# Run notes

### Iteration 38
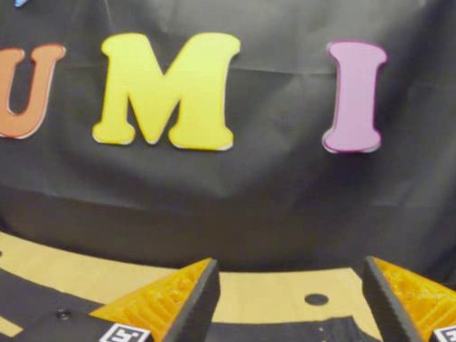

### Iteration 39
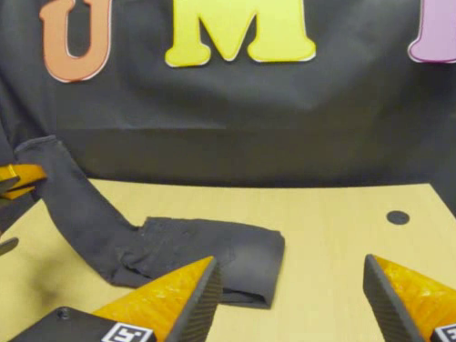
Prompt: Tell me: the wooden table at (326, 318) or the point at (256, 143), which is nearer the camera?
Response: wooden table at (326, 318)

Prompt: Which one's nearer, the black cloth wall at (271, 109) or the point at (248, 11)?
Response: point at (248, 11)

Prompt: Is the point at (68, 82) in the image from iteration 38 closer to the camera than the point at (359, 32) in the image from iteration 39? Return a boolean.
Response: False

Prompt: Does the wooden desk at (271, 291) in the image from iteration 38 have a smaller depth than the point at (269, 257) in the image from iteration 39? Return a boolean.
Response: False

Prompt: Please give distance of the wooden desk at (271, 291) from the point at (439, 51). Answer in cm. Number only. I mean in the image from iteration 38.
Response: 89.8

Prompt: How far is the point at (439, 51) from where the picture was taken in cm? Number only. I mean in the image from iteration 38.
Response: 62.4

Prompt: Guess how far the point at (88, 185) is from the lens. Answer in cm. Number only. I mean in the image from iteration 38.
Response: 69.0

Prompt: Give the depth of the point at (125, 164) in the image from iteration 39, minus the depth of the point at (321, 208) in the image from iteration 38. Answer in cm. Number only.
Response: 14.8

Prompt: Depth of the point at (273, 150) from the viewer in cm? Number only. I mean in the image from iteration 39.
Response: 72.2

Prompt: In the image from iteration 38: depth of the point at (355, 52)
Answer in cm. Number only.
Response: 62.0

